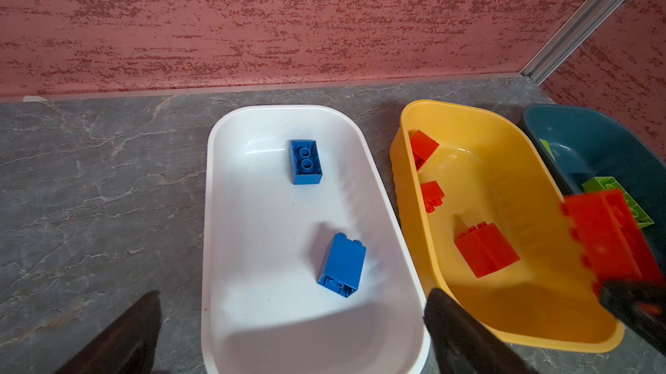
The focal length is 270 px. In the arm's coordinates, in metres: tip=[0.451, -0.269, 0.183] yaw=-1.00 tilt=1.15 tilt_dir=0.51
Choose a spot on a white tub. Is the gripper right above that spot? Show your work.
White tub: at (245, 246)
Spot straight below the gripper: (264, 353)
Gap right in the image ~ -0.025 m
Gap up in the image ~ 0.083 m
Image right, in the arm's axes = (cos(yaw), sin(yaw)) = (cos(-1.00), sin(-1.00)) = (0.540, -0.841)
Image up, in the arm's axes = (-sin(yaw), cos(yaw)) = (0.841, 0.540)
Move = gap right * image right + gap up * image up = -0.025 * (0.540, -0.841) + 0.083 * (0.841, 0.540) = (0.056, 0.066) m
Goal = tip + move = (0.451, -0.269) + (0.056, 0.066) = (0.507, -0.203) m
Length of the move = sqrt(0.056**2 + 0.066**2) = 0.087 m
Lined up (within 0.02 m)? 0.087 >= 0.02, so no
